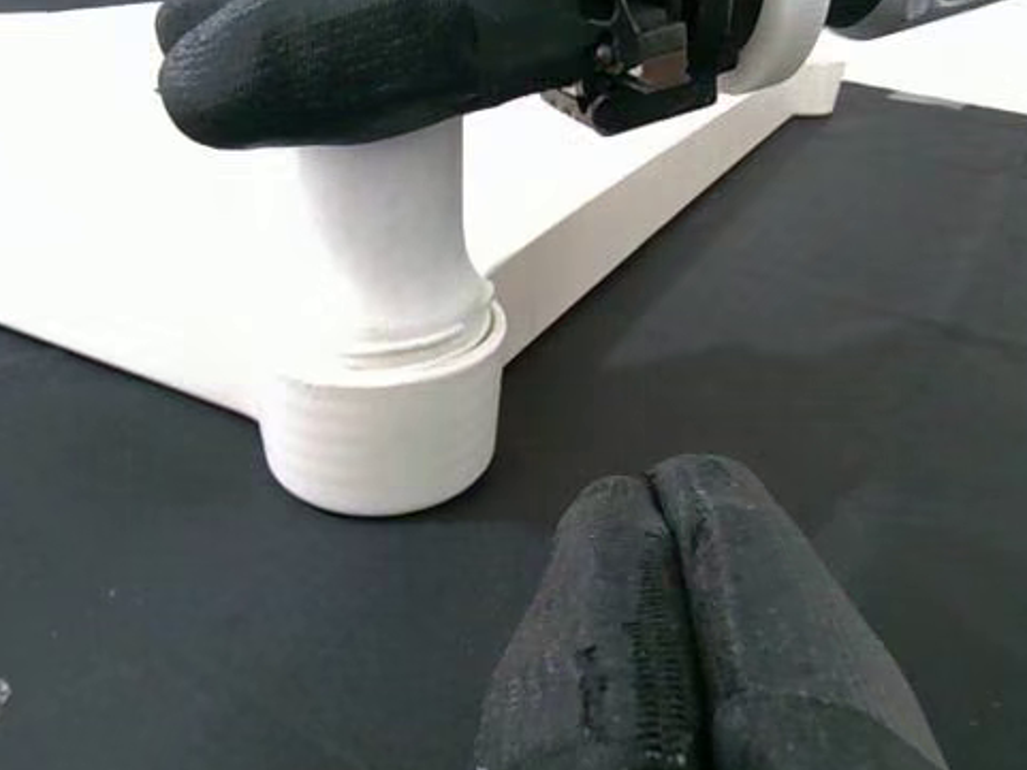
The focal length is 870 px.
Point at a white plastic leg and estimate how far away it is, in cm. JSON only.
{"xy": [376, 416], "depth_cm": 19.3}
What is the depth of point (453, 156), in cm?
17.7
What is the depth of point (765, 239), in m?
0.391
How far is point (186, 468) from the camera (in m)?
0.218
